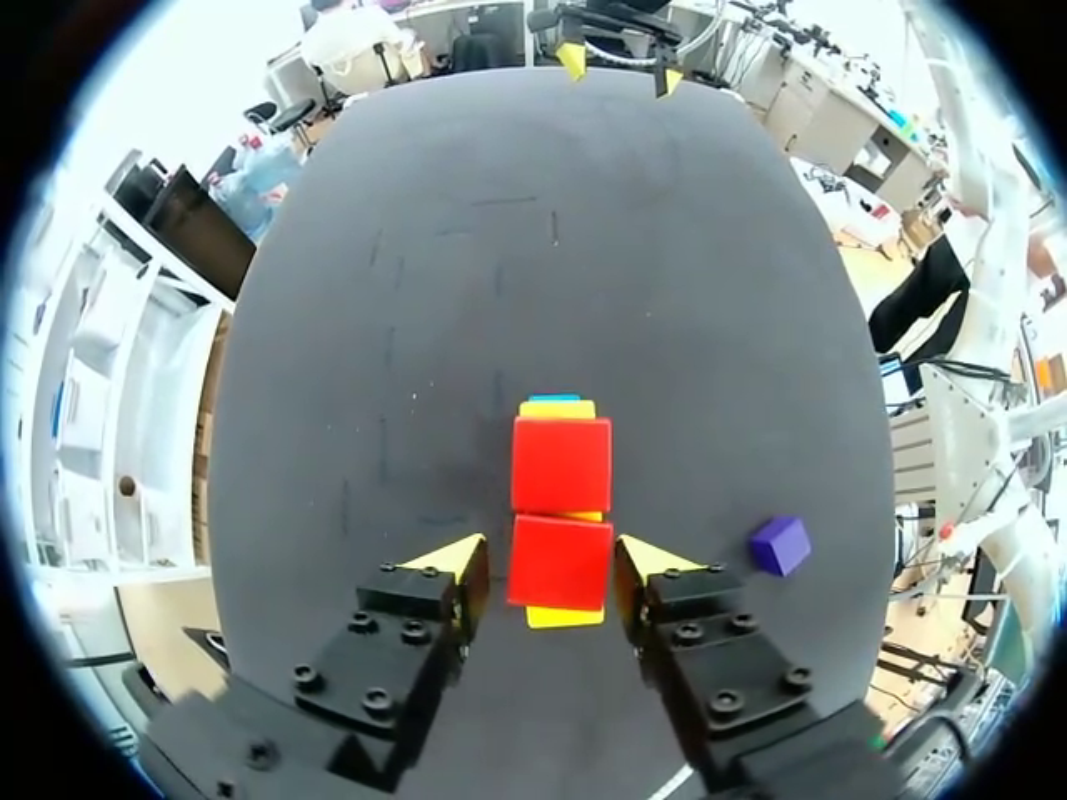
(1) Were the wrist camera rolled upside down about its lens axis, would the purple cube at (779, 545) show up to the right or left of the red cube at (561, 457)?
Solution: Left.
(2) If the arm picks up the purple cube at (779, 545) and sets it down on the red cube at (561, 457), is its sideways motion in the image rightward?
Solution: No.
(3) If both were identical tools, which would look smaller to this wrist camera, the red cube at (561, 457) or the purple cube at (779, 545)?
Solution: The purple cube.
